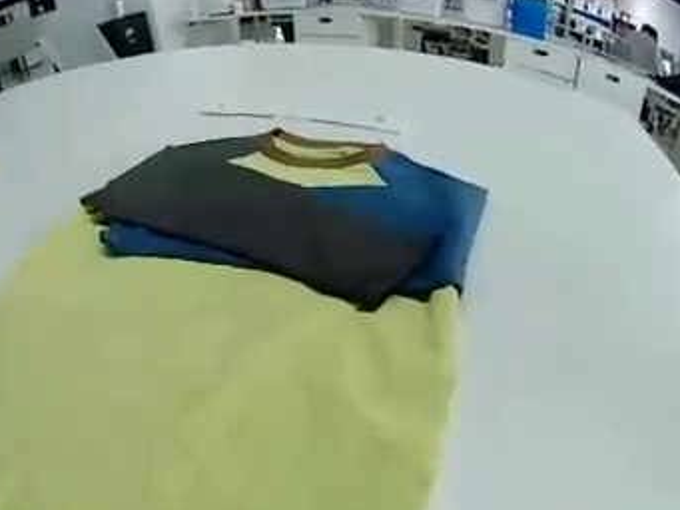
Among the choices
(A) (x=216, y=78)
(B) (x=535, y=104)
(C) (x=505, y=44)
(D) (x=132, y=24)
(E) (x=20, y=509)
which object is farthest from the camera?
(D) (x=132, y=24)

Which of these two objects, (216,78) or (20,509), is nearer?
(20,509)

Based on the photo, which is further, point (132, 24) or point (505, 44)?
point (132, 24)

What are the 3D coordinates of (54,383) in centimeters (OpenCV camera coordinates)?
(-16.7, 7.1, 19.8)

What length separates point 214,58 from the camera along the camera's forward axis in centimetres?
94.2

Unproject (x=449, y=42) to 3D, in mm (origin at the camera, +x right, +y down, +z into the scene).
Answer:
(1237, -2284, 3990)

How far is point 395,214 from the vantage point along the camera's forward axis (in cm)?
33.1

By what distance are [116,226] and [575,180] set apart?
1.568 ft

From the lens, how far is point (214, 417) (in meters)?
0.188

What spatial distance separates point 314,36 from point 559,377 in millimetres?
2418

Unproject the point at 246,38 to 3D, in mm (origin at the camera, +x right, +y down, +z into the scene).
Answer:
(-643, -1770, 3011)

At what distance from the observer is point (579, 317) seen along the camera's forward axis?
0.838 feet

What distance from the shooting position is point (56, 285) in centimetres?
26.8

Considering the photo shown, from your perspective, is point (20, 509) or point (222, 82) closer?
point (20, 509)

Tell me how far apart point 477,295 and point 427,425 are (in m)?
0.106

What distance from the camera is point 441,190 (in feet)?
1.196

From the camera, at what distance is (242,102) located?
59.8cm

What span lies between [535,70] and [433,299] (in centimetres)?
216.3

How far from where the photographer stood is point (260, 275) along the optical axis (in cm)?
27.4

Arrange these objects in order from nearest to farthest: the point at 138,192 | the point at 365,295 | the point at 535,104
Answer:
the point at 365,295
the point at 138,192
the point at 535,104

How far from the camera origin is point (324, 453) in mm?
177

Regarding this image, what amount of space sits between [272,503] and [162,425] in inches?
2.77

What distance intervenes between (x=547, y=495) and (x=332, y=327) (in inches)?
5.89
